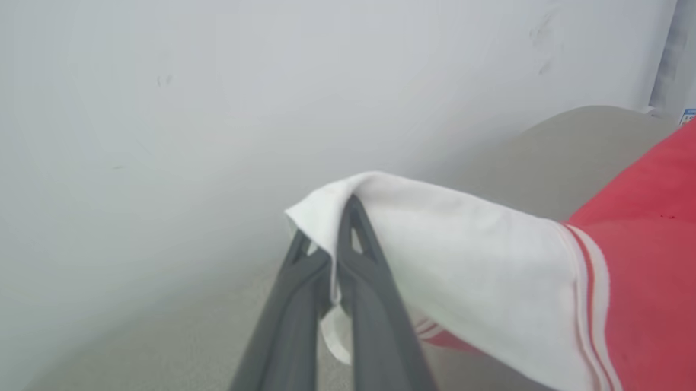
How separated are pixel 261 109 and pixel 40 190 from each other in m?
0.316

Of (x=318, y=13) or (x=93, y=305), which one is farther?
(x=93, y=305)

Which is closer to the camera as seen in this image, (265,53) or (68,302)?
(265,53)

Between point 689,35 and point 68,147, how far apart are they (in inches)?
55.02

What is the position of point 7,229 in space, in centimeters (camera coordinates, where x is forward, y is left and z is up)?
(49.4, 46.6, -4.7)

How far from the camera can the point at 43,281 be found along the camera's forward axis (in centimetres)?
54.9

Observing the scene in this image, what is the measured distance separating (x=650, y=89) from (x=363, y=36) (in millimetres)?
874

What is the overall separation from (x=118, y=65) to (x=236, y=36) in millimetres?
153

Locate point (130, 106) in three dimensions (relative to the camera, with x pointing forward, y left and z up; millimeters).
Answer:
(485, 289, 118)

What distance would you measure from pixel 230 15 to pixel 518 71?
0.561 m

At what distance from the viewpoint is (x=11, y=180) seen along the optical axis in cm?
46.8

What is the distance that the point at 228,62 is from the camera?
50.9cm

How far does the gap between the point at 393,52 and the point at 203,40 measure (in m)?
0.294

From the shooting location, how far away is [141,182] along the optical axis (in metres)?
0.539

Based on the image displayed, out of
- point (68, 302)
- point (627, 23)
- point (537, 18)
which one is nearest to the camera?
point (68, 302)

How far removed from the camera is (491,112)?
2.485 feet

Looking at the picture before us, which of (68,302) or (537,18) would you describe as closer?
(68,302)

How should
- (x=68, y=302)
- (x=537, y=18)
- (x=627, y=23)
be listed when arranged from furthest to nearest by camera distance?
1. (x=627, y=23)
2. (x=537, y=18)
3. (x=68, y=302)

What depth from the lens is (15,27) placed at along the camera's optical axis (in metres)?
0.397

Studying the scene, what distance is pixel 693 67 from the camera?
0.992 m

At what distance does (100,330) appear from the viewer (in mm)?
622

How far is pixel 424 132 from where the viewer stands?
711 millimetres

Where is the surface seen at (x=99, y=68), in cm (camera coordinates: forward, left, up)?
(45.0, 31.1, 15.9)
